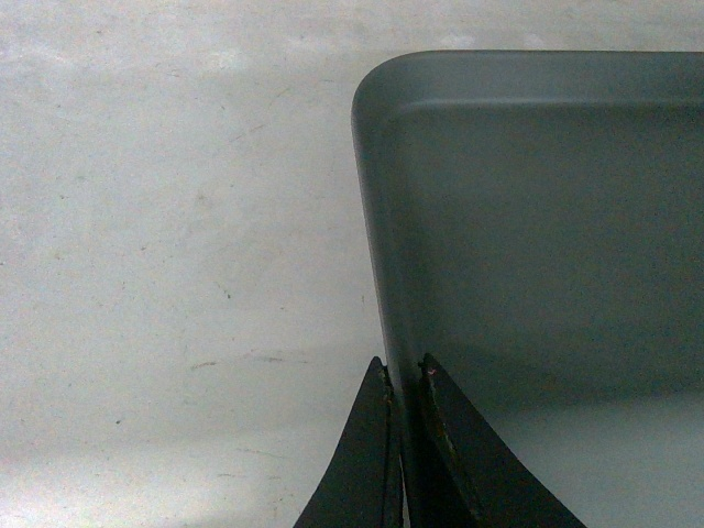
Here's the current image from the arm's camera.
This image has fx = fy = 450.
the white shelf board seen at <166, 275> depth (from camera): 120 millimeters
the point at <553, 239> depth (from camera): 131 millimeters
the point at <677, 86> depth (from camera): 175 millimeters
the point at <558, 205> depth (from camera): 139 millimeters
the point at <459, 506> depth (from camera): 71 millimeters
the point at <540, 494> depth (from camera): 63 millimeters
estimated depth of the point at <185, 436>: 98 millimeters
